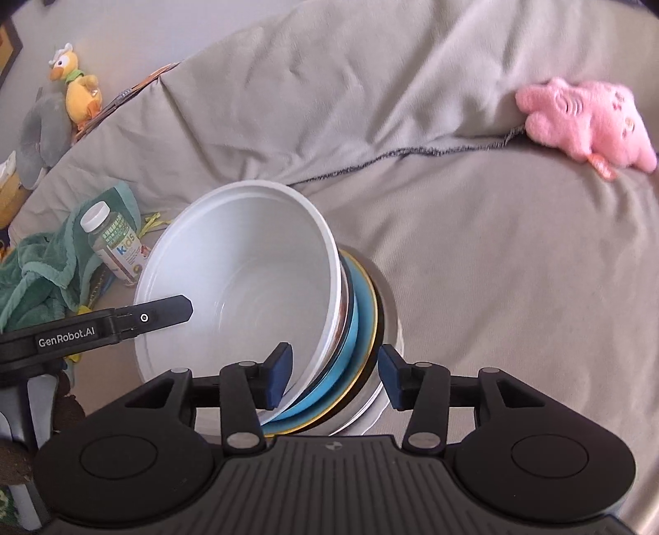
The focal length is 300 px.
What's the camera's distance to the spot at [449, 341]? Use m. 0.247 metres.
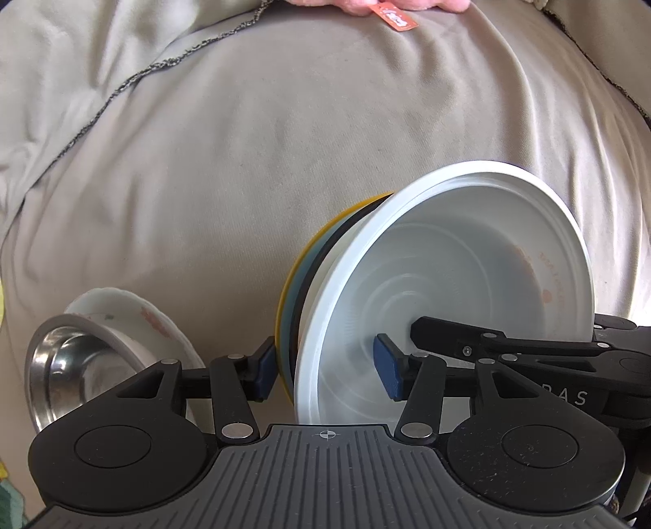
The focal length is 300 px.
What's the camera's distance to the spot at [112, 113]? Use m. 0.248 metres.
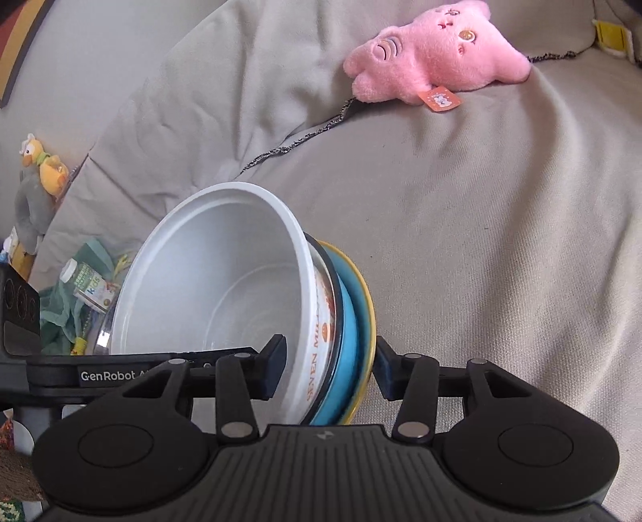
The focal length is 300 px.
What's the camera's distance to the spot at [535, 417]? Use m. 0.052 metres.
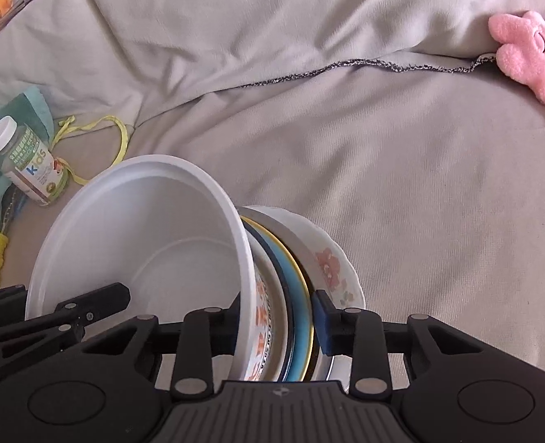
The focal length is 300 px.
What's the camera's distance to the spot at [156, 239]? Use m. 0.167 metres.
